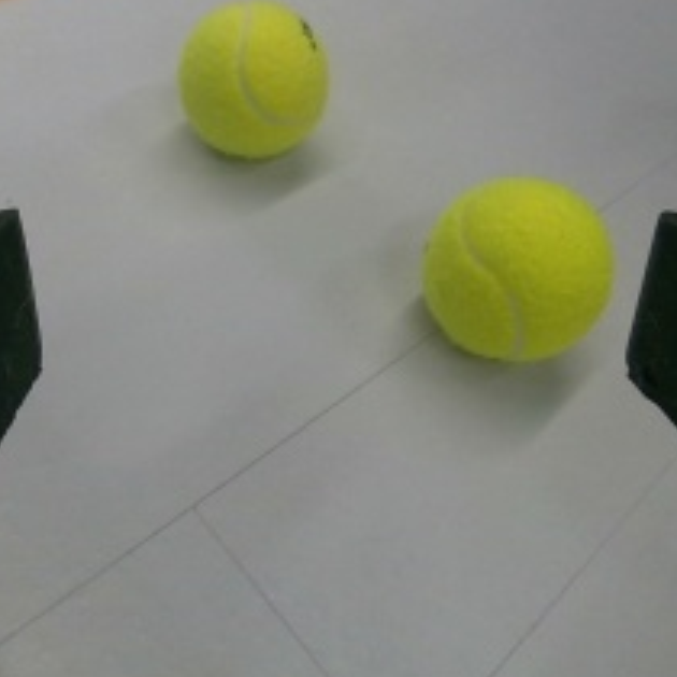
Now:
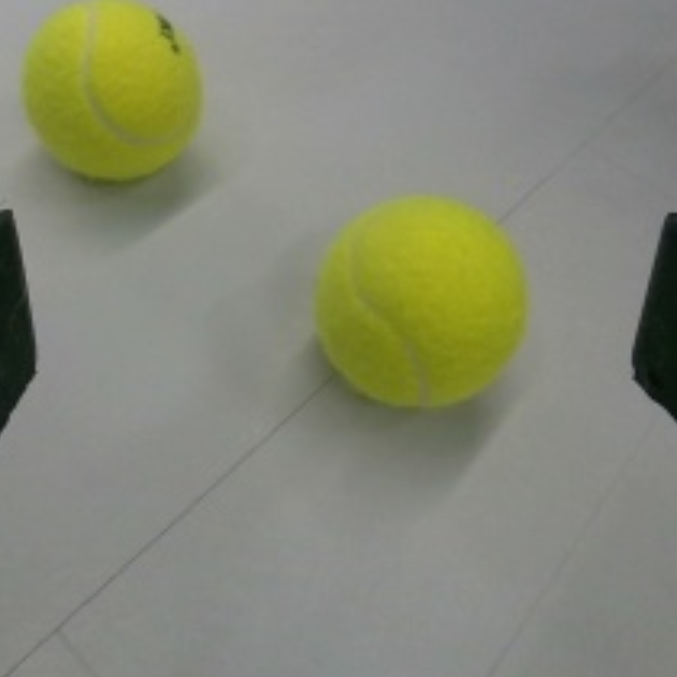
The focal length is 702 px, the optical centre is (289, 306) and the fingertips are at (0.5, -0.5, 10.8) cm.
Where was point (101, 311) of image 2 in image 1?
[231, 262]
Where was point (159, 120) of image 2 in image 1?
[295, 104]
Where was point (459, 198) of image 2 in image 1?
[557, 183]
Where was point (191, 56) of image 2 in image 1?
[324, 53]
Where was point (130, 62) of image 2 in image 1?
[277, 53]
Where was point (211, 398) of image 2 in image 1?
[324, 340]
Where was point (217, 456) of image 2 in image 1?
[329, 387]
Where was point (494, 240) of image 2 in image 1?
[588, 217]
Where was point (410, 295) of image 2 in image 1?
[515, 251]
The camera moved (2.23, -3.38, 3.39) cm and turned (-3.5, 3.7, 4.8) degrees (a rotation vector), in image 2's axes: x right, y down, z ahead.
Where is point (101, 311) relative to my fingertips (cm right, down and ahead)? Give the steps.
Match in image 1: (231, 262)
Lens distortion: small
With the camera's turn undone = (231, 262) rotated by (3.5, -3.7, -4.8) degrees = (179, 225)
Disparity in y = 225 - 311 = -86 px
Pixels from centre = 225 - 306 = -81 px
Depth = (focal length * move down - pixels from centre * move ahead) / disparity = (702 * (-3.38) - (-81) * 3.39) / (-86) = (-2372.76 - (-274.59)) / (-86) = -2098.17 / (-86) = 24.4 cm
Right of the camera = (x - centre x) * depth / focal length = (101 - 289) * 24.4 / 702 = -6.5 cm
Down from the camera = (y - centre y) * depth / focal length = (311 - 306) * 24.4 / 702 = 0.2 cm
From the fingertips = (right, down, depth) - fingertips = (-6.5, 0.2, 24.4) - (0.5, -0.5, 10.8) = (-7.0, 0.7, 13.6) cm
If I closed now, would that point be between the fingertips? no
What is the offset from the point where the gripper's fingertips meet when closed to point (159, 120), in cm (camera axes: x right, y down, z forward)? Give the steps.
Match in image 1: (295, 104)
Lens distortion: small
With the camera's turn undone = (295, 104) rotated by (3.5, -3.7, -4.8) degrees = (230, 58)
Disparity in x = 230 - 159 = 71 px
Pixels from centre = 230 - 289 = -59 px
Depth = (focal length * move right - pixels from centre * move ahead) / disparity = (702 * 2.23 - (-59) * 3.39) / 71 = (1565.46 - (-200.01)) / 71 = 1765.47 / 71 = 24.9 cm
Right of the camera = (x - centre x) * depth / focal length = (159 - 289) * 24.9 / 702 = -4.6 cm
Down from the camera = (y - centre y) * depth / focal length = (120 - 306) * 24.9 / 702 = -6.6 cm
From the fingertips = (right, down, depth) - fingertips = (-4.6, -6.6, 24.9) - (0.5, -0.5, 10.8) = (-5.1, -6.1, 14.1) cm
If I closed now, would that point be between the fingertips? no
